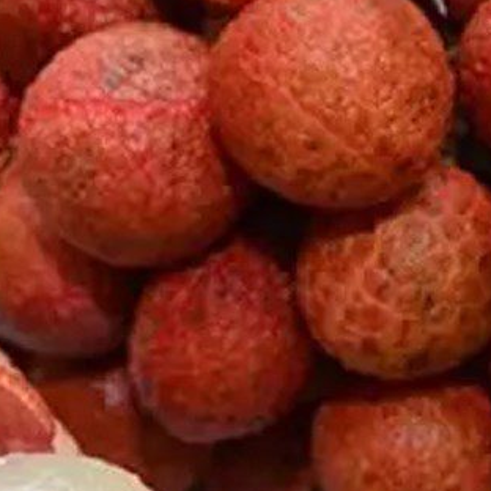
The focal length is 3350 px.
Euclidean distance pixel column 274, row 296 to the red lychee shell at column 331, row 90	0.037 metres
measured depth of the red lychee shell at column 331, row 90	0.440 metres
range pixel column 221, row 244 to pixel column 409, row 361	0.034 metres
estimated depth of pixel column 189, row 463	0.488 metres
